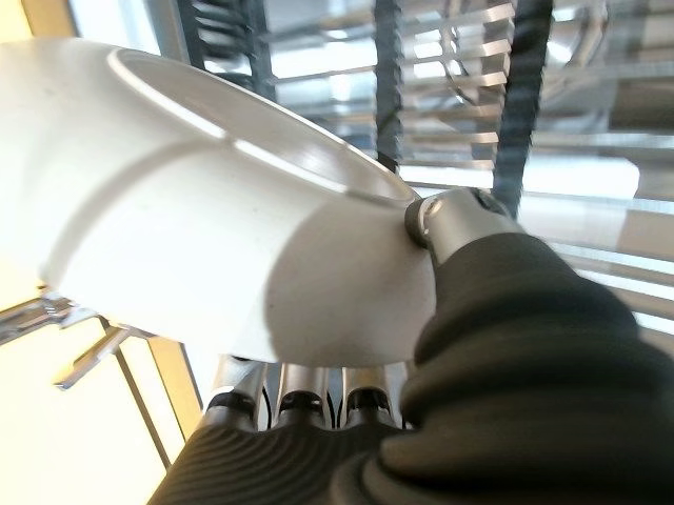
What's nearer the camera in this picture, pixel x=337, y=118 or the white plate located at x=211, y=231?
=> white plate located at x=211, y=231
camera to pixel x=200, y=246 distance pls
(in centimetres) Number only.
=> 7.6
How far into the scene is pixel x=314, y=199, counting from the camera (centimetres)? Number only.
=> 8.7
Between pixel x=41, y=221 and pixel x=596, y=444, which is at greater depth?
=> pixel x=41, y=221
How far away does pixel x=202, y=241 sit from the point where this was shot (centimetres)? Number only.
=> 7.6
